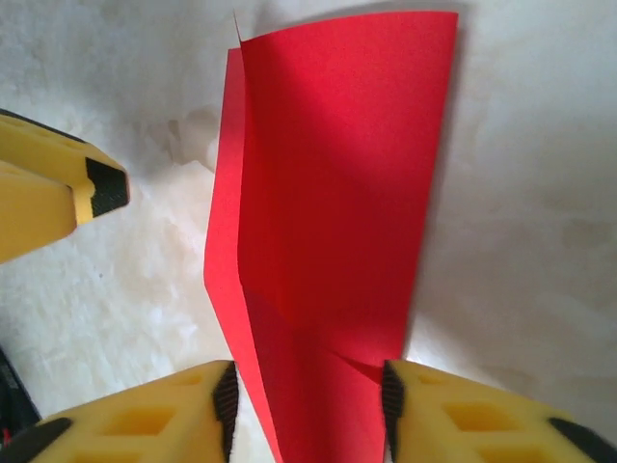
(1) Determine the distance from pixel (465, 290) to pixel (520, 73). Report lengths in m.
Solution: 0.056
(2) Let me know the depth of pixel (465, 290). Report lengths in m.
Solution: 0.101
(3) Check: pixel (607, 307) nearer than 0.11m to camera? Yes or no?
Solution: Yes
